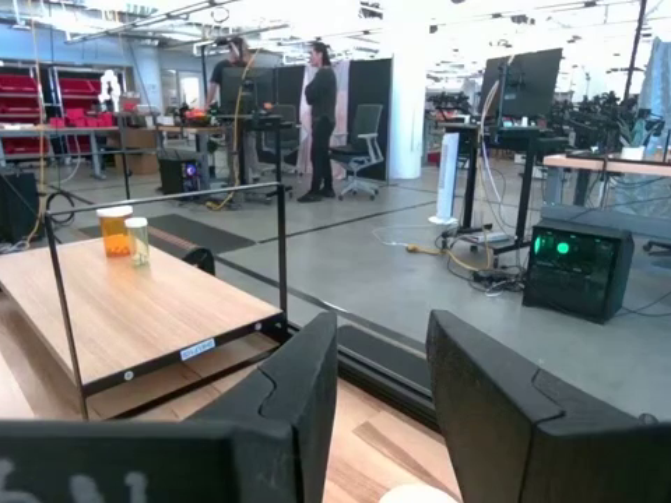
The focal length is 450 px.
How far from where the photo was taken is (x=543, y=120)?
9.160ft

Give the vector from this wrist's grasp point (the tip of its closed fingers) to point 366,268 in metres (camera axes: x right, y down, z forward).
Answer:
(0.213, 0.105, 3.127)

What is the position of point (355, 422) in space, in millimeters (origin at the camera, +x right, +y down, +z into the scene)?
(17, 144, 380)

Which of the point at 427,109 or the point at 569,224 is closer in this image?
the point at 569,224

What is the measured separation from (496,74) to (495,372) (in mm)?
3260

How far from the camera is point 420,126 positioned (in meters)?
5.351

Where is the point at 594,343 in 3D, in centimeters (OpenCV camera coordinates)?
(129.8, 45.8, 224.1)

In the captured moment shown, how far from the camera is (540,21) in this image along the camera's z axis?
15.807ft

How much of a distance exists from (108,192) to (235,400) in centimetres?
481.4

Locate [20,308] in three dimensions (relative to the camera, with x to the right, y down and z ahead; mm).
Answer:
(-332, 60, 478)

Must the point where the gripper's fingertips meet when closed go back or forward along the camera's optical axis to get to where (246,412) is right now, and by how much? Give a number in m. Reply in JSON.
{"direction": "back", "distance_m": 0.048}

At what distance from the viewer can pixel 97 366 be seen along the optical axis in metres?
0.373

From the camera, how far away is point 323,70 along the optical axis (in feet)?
14.822

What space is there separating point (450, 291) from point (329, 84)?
269.6 centimetres

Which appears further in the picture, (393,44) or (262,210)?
(393,44)

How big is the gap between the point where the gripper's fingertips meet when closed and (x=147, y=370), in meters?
0.334

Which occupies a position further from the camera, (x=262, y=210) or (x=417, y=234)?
(x=262, y=210)

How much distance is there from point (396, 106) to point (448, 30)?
1.014 metres

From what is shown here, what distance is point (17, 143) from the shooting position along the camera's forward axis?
4.356m

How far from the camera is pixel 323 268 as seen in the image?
321.9cm

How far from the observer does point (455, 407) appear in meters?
0.091

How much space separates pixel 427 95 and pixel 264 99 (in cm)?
227.8

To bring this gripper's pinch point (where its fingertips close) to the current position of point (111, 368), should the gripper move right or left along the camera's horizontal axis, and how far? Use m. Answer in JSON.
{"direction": "left", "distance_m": 0.195}

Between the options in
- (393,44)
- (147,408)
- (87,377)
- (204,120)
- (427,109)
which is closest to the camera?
(87,377)

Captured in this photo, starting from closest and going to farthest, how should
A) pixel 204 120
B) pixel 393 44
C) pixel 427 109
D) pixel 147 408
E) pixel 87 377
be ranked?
pixel 87 377 → pixel 147 408 → pixel 204 120 → pixel 393 44 → pixel 427 109

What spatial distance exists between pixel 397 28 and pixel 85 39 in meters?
3.261

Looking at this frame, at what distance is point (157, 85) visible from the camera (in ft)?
16.206
